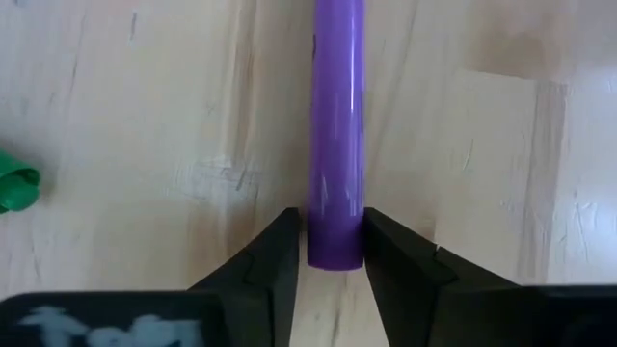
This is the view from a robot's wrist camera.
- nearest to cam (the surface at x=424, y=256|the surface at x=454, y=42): The surface at x=424, y=256.
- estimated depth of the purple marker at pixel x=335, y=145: 0.10 m.
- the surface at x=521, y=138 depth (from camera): 0.11 m.
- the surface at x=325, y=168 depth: 0.10 m.
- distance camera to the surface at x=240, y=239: 0.11 m.
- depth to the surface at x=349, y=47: 0.10 m.
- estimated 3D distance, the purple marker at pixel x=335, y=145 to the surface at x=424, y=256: 0.04 m.
